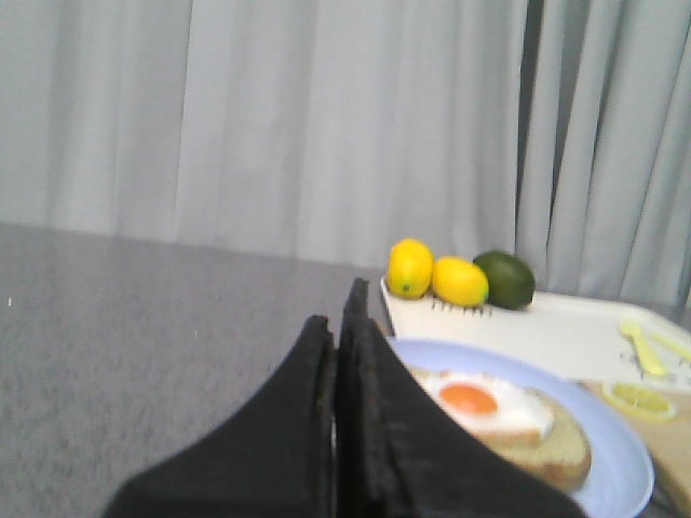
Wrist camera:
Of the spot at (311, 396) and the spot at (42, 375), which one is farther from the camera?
The more distant is the spot at (42, 375).
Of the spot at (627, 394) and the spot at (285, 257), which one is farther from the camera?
The more distant is the spot at (285, 257).
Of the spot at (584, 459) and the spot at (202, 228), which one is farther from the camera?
The more distant is the spot at (202, 228).
